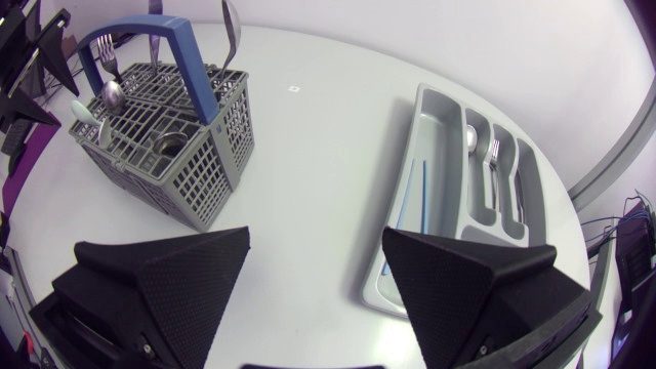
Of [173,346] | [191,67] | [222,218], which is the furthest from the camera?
[222,218]

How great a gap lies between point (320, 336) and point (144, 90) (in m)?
0.327

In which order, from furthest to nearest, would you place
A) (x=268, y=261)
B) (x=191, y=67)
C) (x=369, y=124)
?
(x=369, y=124)
(x=268, y=261)
(x=191, y=67)

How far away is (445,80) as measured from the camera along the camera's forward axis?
501 mm

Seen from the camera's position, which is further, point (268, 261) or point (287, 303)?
point (268, 261)

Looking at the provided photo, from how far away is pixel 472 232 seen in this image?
231mm

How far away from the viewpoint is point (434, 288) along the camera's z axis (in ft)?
0.200

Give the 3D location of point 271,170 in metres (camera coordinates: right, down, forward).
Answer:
(-0.062, -0.003, 0.299)

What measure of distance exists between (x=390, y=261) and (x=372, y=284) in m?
0.122

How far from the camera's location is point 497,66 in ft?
1.389

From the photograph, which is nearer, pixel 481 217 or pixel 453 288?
pixel 453 288

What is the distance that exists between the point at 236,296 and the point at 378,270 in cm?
14.7

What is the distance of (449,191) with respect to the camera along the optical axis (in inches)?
11.09

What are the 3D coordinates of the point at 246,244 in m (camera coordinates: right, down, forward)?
(-0.033, 0.033, 0.099)

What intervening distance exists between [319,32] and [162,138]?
21.74 inches

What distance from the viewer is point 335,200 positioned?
0.929 ft

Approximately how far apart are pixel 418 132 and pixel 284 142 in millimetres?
223

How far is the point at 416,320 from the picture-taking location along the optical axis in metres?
0.068

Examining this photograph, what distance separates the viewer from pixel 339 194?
0.288m

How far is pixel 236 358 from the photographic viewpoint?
168 mm

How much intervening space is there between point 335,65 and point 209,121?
14.62 inches

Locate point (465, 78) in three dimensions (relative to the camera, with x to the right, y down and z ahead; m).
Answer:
(0.395, -0.253, 0.497)
